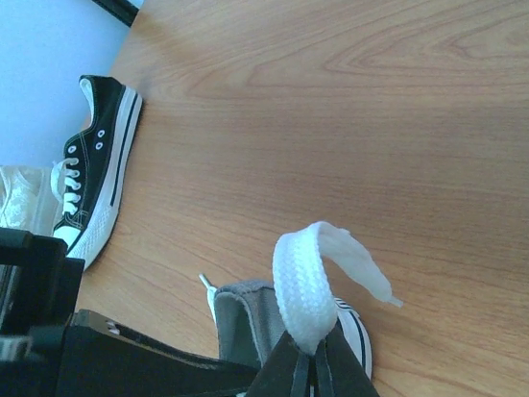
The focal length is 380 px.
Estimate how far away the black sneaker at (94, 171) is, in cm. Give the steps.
True size ≈ 6.6 cm
Endpoints: (66, 165), (123, 177)
Size in the image = sqrt((123 - 66)^2 + (177 - 165)^2) = 58 px
Distance = focal length * true size / size in the image = 380 * 6.6 / 58 = 43.2 cm
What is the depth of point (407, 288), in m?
0.191
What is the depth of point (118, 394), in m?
0.111
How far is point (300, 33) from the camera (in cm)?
32.6
